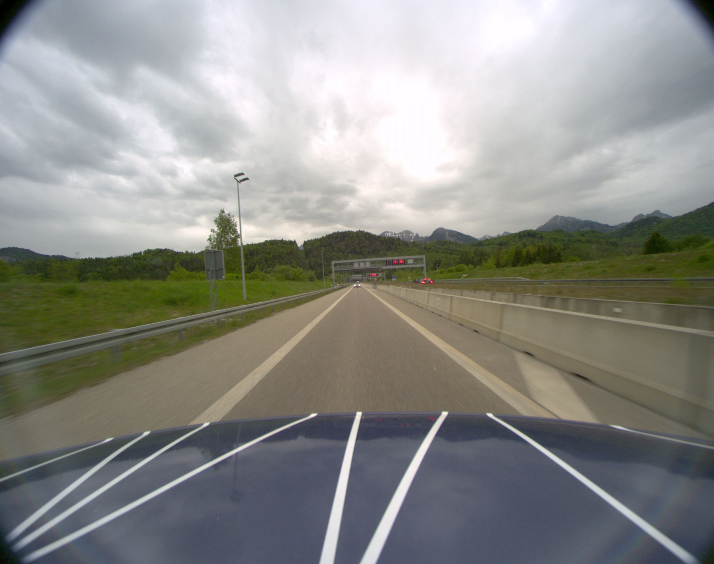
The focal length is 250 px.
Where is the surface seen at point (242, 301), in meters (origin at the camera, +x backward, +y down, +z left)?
(-19.90, 1.52, 8.89)

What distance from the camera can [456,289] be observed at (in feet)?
57.7

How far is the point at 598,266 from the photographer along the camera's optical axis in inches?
1135

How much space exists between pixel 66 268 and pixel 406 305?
19692 mm

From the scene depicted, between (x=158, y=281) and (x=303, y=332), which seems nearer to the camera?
(x=303, y=332)

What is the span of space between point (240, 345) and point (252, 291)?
64.6 ft

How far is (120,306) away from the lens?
11898 mm

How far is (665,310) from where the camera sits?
5.45 meters

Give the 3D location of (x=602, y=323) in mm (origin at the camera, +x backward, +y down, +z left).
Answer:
(-6474, 1063, -6349)

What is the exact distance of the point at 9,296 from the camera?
948cm

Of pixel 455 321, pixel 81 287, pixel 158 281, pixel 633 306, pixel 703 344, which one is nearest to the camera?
pixel 703 344

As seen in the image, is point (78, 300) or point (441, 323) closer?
point (441, 323)

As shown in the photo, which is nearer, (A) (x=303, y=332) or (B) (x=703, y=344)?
(B) (x=703, y=344)

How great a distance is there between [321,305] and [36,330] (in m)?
13.1

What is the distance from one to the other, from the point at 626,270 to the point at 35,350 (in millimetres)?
39156

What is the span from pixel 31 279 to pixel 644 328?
79.8 ft

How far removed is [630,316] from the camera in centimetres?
580

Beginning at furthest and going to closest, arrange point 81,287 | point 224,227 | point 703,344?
1. point 224,227
2. point 81,287
3. point 703,344

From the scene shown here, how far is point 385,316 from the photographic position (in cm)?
1212

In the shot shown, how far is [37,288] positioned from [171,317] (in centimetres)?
482

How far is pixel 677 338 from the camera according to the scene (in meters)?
4.92

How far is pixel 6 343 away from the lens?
6892mm

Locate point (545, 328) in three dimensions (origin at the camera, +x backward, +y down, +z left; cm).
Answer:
(-442, 83, -332)
